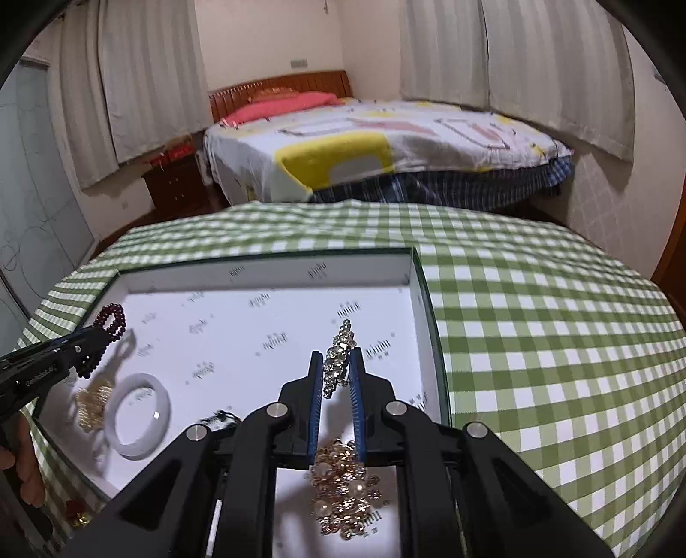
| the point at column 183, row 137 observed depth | 155.4 centimetres. |
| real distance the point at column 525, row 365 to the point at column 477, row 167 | 61.4 centimetres. |
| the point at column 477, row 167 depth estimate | 55.8 centimetres. |
